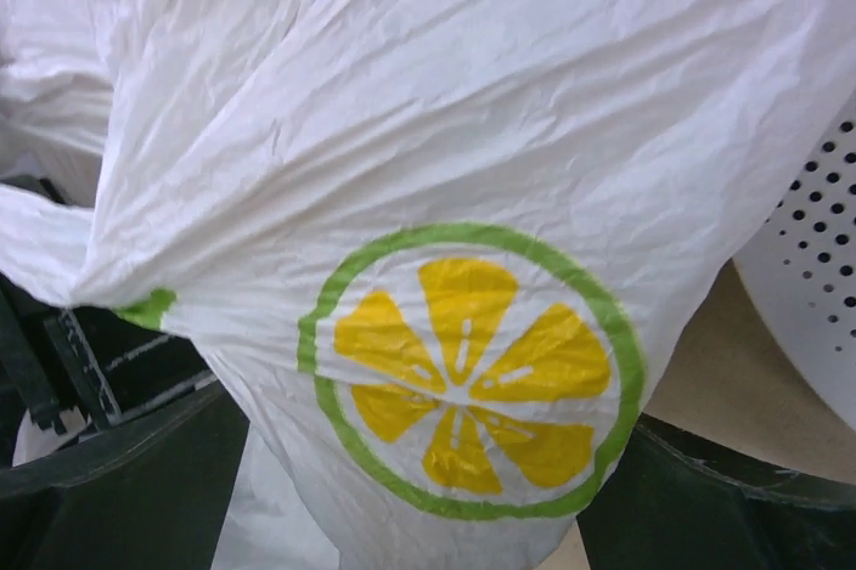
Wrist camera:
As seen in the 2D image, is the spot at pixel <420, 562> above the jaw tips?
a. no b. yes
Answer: a. no
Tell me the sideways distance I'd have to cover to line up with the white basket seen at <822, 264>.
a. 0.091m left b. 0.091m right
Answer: b. 0.091m right
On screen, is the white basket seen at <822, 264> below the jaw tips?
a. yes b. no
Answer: b. no
